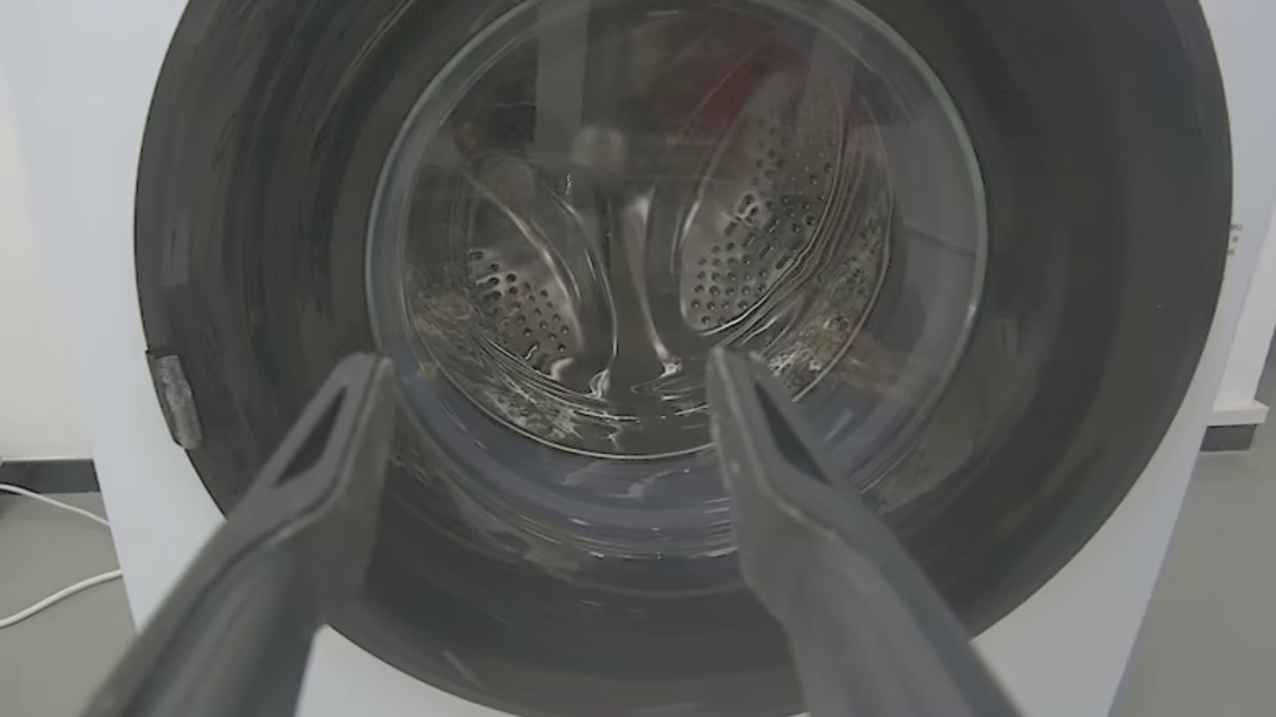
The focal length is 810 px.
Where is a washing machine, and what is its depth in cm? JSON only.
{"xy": [568, 71], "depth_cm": 37.8}
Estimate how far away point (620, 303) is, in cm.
45.2
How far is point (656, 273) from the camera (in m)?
0.45
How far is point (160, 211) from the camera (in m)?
0.35
